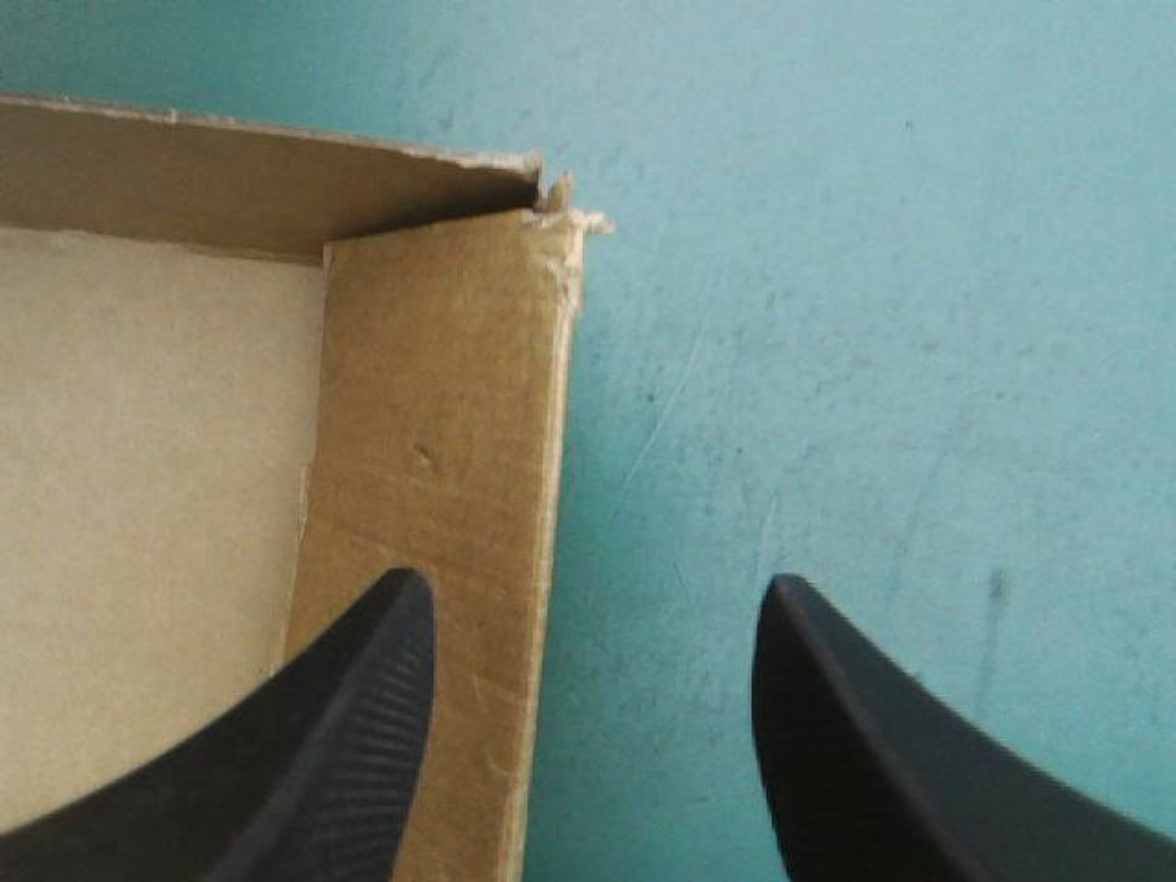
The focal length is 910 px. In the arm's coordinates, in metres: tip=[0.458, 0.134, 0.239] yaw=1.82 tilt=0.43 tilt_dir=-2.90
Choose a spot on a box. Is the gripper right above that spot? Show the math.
Box: pixel (443, 554)
Where the gripper would land: (586, 541)
Offset right in the image ≈ -0.031 m
Offset up in the image ≈ 0.004 m
Image right, in the arm's axes = (cos(yaw), sin(yaw)) = (cos(1.82), sin(1.82)) = (-0.247, 0.969)
Image up, in the arm's axes = (-sin(yaw), cos(yaw)) = (-0.969, -0.247)
Move = offset right × image right + offset up × image up = -0.031 × (-0.247, 0.969) + 0.004 × (-0.969, -0.247) = (0.004, -0.031) m
New position = tip + move = (0.458, 0.134) + (0.004, -0.031) = (0.462, 0.103) m
Length of the move = √(0.004² + (-0.031)²) = 0.031 m
Lined up (within 0.02 m)? 0.031 ≥ 0.02, so no
